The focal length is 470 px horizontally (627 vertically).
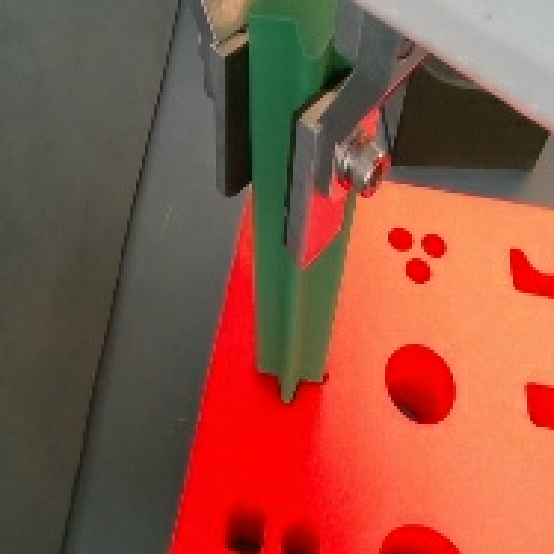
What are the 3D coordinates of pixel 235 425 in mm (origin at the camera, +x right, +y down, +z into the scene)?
(-21, 55, 226)

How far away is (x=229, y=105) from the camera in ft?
0.42

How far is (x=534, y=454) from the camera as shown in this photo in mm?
226

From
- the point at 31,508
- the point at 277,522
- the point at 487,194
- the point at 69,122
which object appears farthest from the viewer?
the point at 487,194

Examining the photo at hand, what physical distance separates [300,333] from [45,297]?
0.17 metres

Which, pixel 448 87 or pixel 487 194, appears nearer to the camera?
pixel 448 87

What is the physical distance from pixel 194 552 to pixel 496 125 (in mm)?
326

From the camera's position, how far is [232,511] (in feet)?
0.69

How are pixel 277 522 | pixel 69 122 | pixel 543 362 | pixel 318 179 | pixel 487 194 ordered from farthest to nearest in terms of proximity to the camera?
pixel 487 194
pixel 69 122
pixel 543 362
pixel 277 522
pixel 318 179

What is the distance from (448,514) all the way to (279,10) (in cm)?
17.8

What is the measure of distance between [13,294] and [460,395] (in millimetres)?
246

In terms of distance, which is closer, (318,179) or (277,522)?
(318,179)

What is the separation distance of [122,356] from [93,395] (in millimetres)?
26

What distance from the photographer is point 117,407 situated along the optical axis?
280 mm

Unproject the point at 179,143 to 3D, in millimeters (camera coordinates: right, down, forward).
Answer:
(-85, -87, 401)

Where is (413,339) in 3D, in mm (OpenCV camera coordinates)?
(73, 25, 254)

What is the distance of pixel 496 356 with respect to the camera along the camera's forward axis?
25.2 centimetres

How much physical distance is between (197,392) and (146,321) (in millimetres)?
55

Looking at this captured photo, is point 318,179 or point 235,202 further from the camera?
point 235,202

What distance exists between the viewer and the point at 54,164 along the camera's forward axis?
0.996ft

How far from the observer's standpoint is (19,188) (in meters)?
0.28

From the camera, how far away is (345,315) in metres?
0.26

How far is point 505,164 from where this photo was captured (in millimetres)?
398
